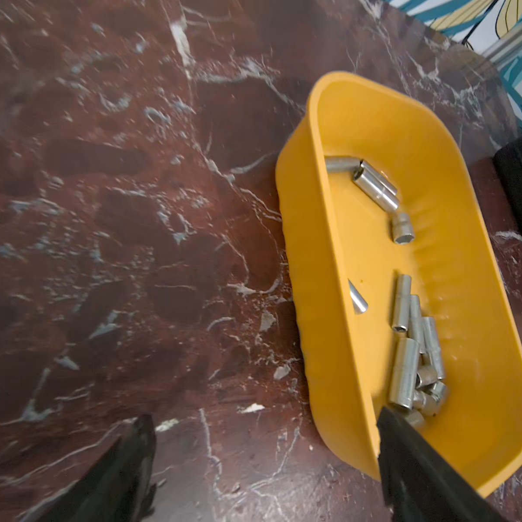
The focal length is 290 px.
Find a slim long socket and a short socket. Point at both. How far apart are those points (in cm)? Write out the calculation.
Slim long socket: at (404, 279), depth: about 25.5 cm
Short socket: at (401, 223), depth: about 26.8 cm
Difference across the image: about 4.7 cm
Depth difference = 26.8 - 25.5 = 1.3 cm
Distance = sqrt(difference across the image^2 + depth difference^2) = sqrt(4.7^2 + 1.3^2) = 4.9 cm
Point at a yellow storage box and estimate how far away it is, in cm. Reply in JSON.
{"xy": [360, 120], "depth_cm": 23.6}
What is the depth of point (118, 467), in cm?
7.1
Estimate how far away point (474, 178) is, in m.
0.403
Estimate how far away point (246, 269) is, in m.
0.196
